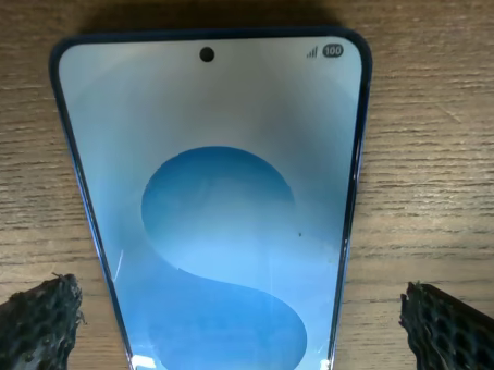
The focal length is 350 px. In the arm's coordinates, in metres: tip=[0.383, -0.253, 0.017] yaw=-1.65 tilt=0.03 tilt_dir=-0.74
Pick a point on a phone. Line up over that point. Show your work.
Phone: pixel (215, 114)
Spot straight below the gripper: (244, 267)
Error right in the image ≈ -0.007 m
Error up in the image ≈ 0.047 m
Image right, in the arm's axes = (cos(yaw), sin(yaw)) = (cos(-1.65), sin(-1.65)) = (-0.079, -0.997)
Image up, in the arm's axes = (-sin(yaw), cos(yaw)) = (0.997, -0.079)
Move = error right * image right + error up * image up = -0.007 * (-0.079, -0.997) + 0.047 * (0.997, -0.079) = (0.047, 0.003) m
Goal = tip + move = (0.383, -0.253) + (0.047, 0.003) = (0.430, -0.250) m
Distance to move = sqrt(0.047^2 + 0.003^2) = 0.047 m
Lined up already (within 0.02 m)? 0.047 >= 0.02, so no
